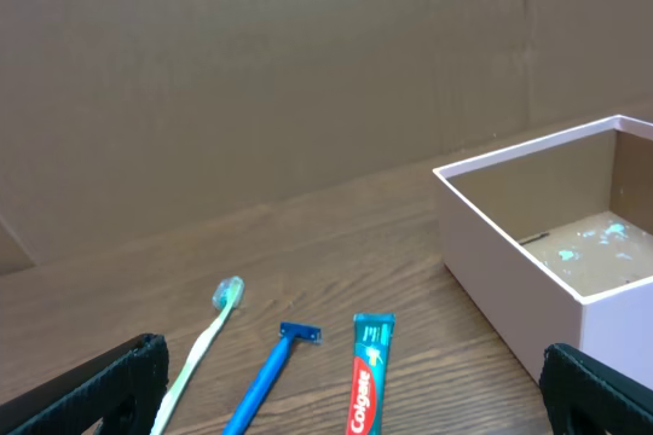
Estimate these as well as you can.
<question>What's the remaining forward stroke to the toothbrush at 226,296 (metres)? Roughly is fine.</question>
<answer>0.26 metres</answer>
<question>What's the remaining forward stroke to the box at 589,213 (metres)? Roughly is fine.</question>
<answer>0.29 metres</answer>
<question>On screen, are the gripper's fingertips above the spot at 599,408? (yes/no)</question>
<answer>yes</answer>
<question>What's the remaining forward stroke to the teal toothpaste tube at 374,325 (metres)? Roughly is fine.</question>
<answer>0.19 metres</answer>
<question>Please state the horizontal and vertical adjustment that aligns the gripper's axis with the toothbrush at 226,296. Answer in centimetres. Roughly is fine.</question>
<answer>left by 13 centimetres and down by 18 centimetres</answer>
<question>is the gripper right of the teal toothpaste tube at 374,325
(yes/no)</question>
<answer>no</answer>
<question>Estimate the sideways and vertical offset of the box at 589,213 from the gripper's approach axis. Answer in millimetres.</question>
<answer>right by 244 millimetres and down by 100 millimetres</answer>
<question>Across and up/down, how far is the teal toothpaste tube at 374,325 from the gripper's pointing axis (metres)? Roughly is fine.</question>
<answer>right by 0.02 metres and down by 0.15 metres</answer>
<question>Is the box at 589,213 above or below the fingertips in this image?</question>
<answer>above</answer>
